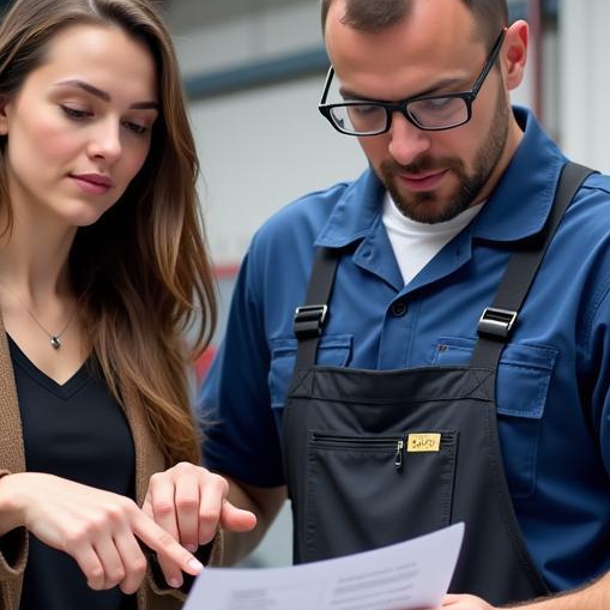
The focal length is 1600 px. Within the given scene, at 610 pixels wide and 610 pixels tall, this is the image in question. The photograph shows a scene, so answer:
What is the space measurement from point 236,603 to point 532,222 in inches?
23.0

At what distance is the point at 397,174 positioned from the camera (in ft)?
5.47

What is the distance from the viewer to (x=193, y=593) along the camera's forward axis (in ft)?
4.01

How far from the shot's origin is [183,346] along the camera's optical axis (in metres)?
1.93

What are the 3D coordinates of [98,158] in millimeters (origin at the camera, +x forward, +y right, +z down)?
(1752, -225, -159)

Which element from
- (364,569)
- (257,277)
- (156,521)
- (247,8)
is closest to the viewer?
(364,569)

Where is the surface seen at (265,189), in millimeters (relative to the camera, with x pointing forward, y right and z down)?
(10606, -262, -757)

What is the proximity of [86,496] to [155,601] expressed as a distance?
30 centimetres

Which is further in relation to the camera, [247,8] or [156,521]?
[247,8]

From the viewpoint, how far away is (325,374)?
5.56 feet

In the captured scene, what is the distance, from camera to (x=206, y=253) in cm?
200

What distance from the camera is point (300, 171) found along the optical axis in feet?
33.7

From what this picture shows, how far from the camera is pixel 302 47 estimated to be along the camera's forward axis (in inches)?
406

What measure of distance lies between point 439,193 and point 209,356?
2778 mm

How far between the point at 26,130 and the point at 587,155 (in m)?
6.57

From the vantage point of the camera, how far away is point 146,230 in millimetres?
1922

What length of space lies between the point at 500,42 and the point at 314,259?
333mm

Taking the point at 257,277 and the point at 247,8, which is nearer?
the point at 257,277

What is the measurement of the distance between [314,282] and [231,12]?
9414mm

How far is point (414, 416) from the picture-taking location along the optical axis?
1.61 m

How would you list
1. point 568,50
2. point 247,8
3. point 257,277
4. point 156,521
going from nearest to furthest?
point 156,521 → point 257,277 → point 568,50 → point 247,8

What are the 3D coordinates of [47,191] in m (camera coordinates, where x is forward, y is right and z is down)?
(1.75, -0.28, -0.12)

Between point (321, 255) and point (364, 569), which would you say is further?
point (321, 255)
